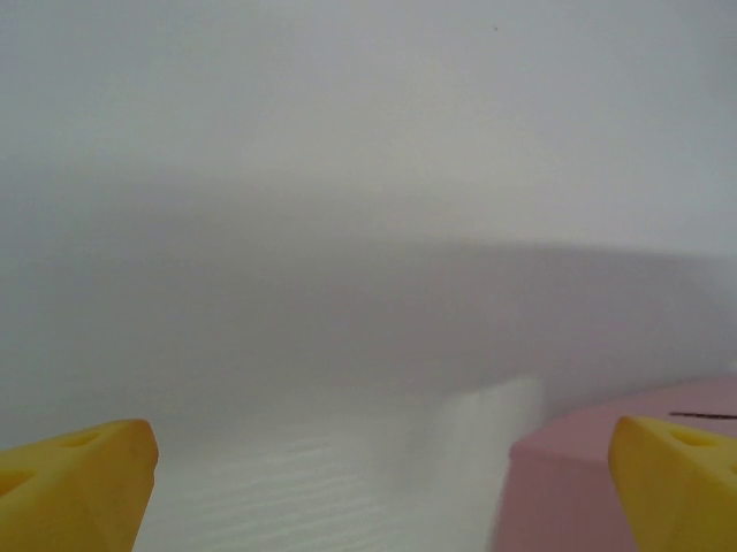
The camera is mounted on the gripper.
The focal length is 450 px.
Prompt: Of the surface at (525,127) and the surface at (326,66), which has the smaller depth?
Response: the surface at (326,66)

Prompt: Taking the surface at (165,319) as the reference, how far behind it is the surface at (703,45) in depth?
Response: 26.3 cm

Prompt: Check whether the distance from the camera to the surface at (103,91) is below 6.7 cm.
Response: no

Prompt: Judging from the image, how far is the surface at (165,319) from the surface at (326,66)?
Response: 14.0 cm

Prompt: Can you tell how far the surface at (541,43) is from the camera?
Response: 30.0 cm

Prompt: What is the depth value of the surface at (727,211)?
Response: 34.2 cm

